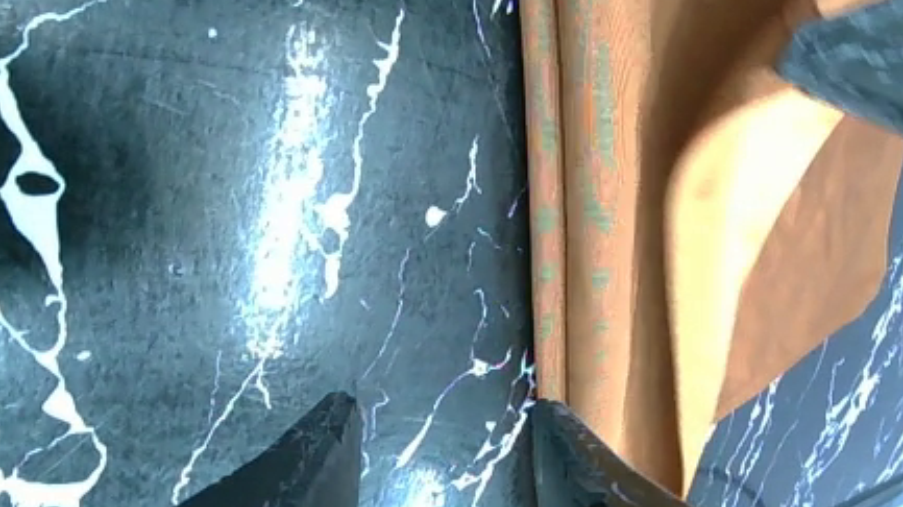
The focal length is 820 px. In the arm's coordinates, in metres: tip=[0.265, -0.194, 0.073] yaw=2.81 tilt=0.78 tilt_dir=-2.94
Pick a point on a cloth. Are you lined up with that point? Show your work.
Cloth: at (712, 205)
Spot straight below the gripper: (277, 289)
Error right in the picture ≈ 0.141 m
Error up in the picture ≈ -0.007 m (measured parallel to the ground, though from here the point appears above the landing spot)
Picture right, in the arm's axes = (cos(yaw), sin(yaw)) = (cos(2.81), sin(2.81)) = (-0.946, 0.326)
Picture up, in the arm's axes = (-sin(yaw), cos(yaw)) = (-0.326, -0.946)
Move = error right × picture right + error up × picture up = 0.141 × (-0.946, 0.326) + (-0.007) × (-0.326, -0.946) = (-0.131, 0.053) m
Goal = tip + move = (0.265, -0.194) + (-0.131, 0.053) = (0.134, -0.141) m
Length of the move = √((-0.131)² + 0.053²) = 0.141 m
Lined up (within 0.02 m)? 0.141 ≥ 0.02, so no
